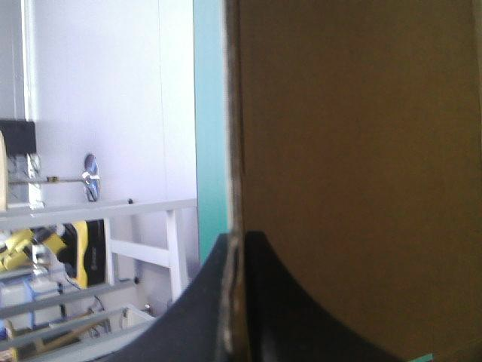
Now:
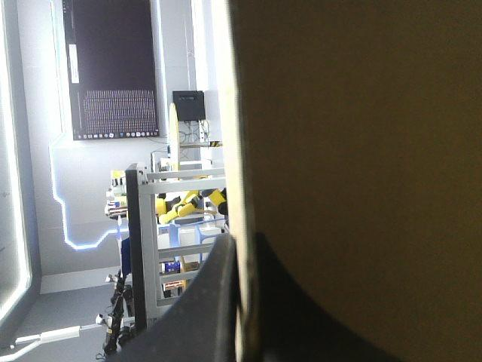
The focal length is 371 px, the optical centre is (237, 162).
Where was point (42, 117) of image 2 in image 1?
out of view
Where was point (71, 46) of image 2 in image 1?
out of view
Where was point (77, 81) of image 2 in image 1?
out of view
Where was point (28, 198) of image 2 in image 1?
out of view
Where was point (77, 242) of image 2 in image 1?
out of view
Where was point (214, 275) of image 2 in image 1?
on the gripper
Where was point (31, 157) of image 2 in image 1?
out of view
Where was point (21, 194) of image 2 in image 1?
out of view
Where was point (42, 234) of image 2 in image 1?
out of view
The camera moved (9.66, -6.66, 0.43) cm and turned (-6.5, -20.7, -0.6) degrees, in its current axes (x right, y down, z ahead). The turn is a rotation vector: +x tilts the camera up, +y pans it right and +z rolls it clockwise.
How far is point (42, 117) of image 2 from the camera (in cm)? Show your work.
Match in image 1: out of view, so can't triangulate
Depth: about 399.3 cm
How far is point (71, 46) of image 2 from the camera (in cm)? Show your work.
Match in image 1: out of view, so can't triangulate
Depth: about 391.0 cm
